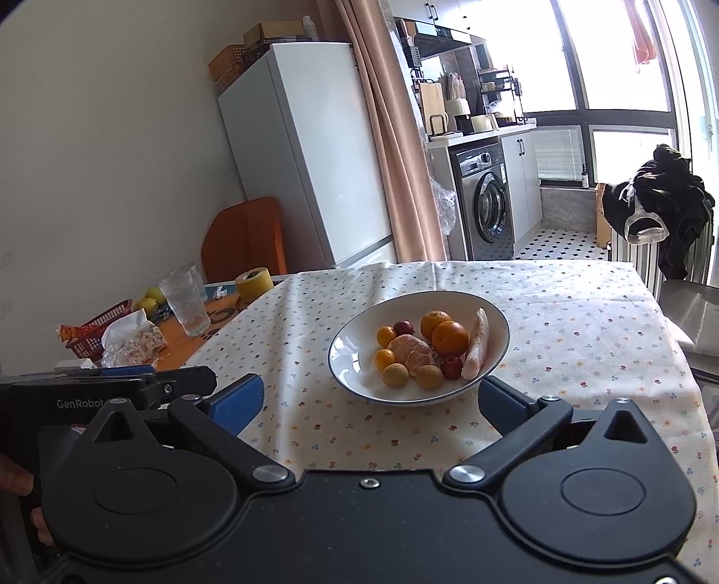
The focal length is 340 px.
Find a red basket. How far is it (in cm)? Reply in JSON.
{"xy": [88, 347], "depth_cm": 61.5}
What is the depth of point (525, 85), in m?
2.194
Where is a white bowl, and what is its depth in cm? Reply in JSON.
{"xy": [353, 349], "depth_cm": 41.3}
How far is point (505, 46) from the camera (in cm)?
209.8
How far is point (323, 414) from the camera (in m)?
0.350
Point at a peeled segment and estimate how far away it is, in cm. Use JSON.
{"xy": [477, 349], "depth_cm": 31.5}
